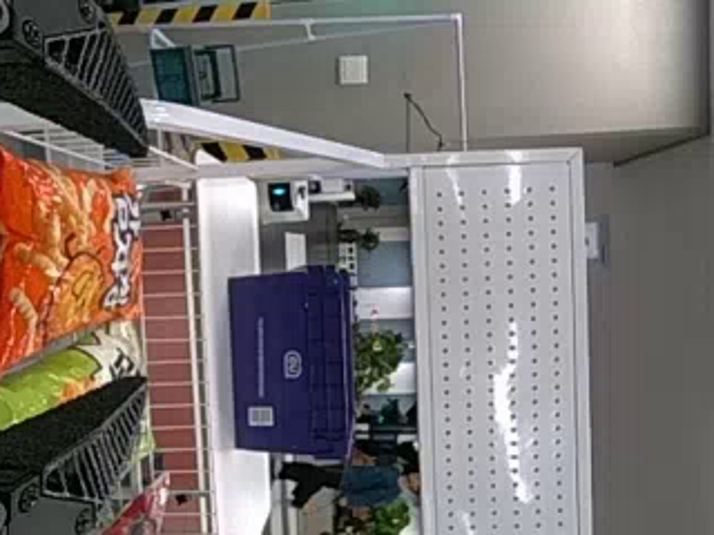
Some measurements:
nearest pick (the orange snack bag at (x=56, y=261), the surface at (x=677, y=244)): The orange snack bag at (x=56, y=261).
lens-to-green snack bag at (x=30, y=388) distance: 13.2 inches.
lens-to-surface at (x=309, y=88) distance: 87.7 inches.
